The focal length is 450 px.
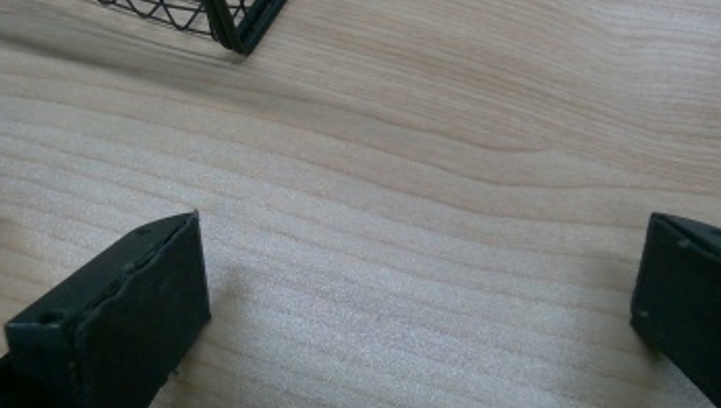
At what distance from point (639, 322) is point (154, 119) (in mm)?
126

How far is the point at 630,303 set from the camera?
9.4 centimetres

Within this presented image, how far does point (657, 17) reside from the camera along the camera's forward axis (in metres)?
0.13

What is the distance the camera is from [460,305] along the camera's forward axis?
0.10 m

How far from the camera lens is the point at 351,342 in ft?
0.31

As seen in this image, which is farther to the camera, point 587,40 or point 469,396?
point 587,40

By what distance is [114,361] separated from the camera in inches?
2.43

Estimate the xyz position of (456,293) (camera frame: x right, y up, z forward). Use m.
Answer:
(0.021, -0.019, 0.098)

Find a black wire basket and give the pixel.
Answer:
[222,1]

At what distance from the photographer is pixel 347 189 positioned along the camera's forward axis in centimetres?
11.0

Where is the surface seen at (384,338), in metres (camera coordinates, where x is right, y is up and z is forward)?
(0.005, -0.028, 0.094)

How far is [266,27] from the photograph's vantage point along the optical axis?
0.14m

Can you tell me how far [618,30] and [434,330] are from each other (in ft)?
0.35

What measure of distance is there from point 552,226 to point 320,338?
0.192 ft

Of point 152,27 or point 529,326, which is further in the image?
point 152,27

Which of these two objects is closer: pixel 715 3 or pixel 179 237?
pixel 179 237

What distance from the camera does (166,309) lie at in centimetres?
7.3

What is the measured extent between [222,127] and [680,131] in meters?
0.12
